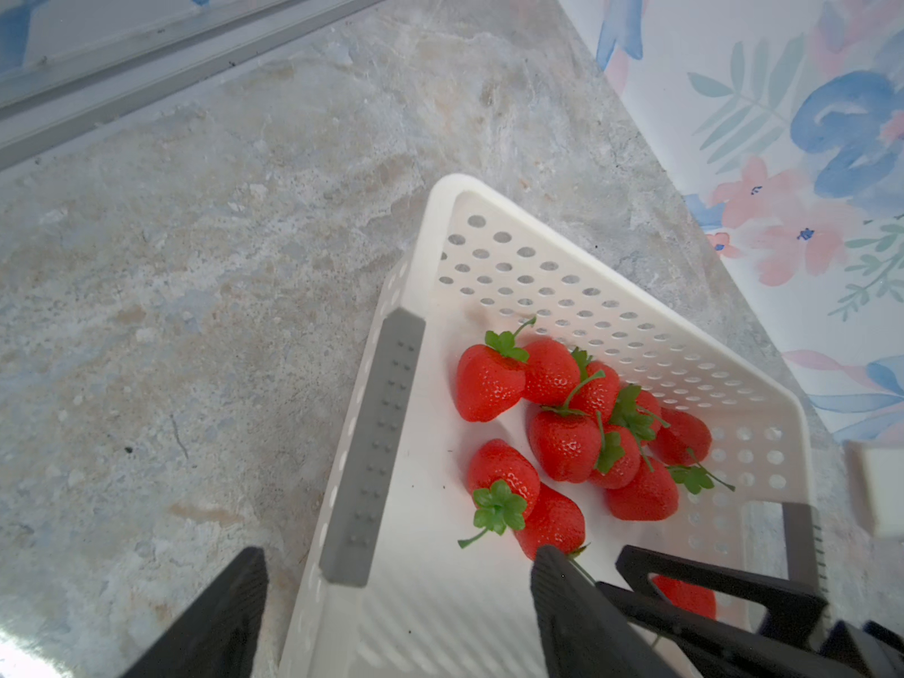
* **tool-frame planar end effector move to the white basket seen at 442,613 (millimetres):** right by 21 and down by 118
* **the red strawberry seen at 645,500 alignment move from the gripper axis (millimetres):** right by 156 and down by 103
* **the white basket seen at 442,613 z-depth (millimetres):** 198
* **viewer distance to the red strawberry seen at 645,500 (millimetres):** 240
